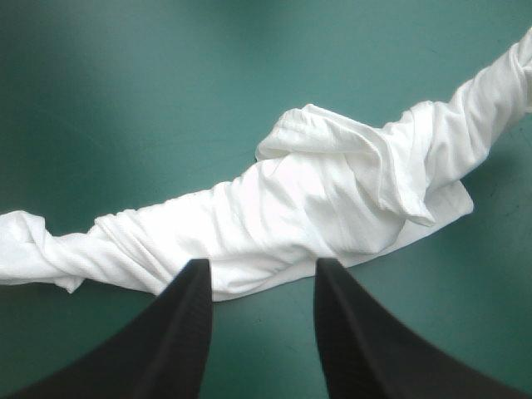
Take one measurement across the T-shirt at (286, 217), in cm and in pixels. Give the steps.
Physical span ≈ 12.3 cm
Edges: (261, 142), (306, 276)
Span in the image = √((306 − 261)² + (276 − 142)²) = 141 px
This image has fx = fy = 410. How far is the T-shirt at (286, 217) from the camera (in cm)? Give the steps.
Distance = focal length × physical span ÷ span in the image = 410 × 12.3 ÷ 141 = 35.8 cm
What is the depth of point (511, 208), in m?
0.38
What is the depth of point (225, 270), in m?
0.34
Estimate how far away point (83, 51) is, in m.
0.43
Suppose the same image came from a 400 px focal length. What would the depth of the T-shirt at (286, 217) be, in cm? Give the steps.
Distance = focal length × physical span ÷ span in the image = 400 × 12.3 ÷ 141 = 34.9 cm
